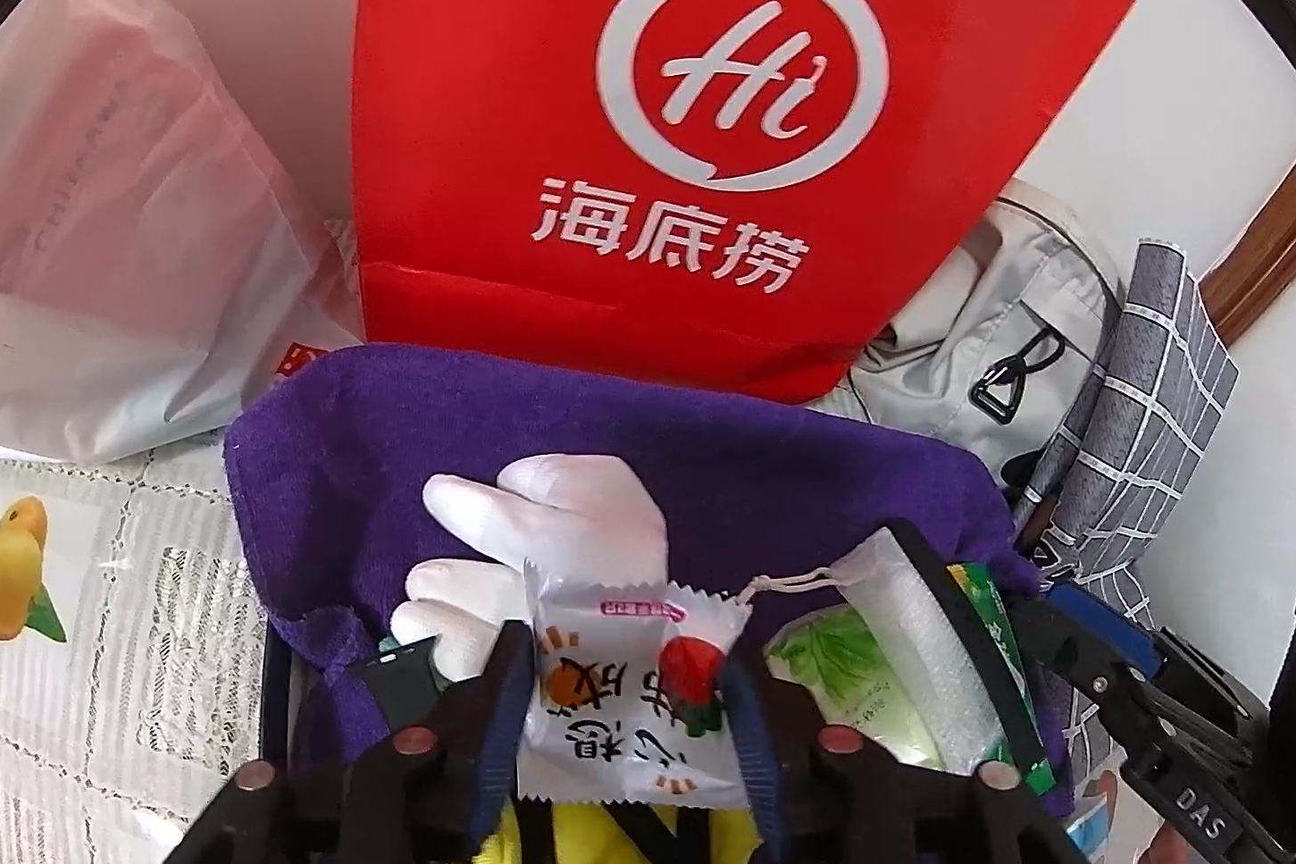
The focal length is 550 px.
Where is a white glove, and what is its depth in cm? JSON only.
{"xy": [582, 518], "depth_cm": 15.9}
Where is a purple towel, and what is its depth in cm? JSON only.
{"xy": [756, 486], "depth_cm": 23.8}
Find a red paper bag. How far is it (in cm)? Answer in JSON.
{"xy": [667, 128], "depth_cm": 13.6}
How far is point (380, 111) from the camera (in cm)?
12.3
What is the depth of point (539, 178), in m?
0.151
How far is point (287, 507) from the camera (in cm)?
14.4
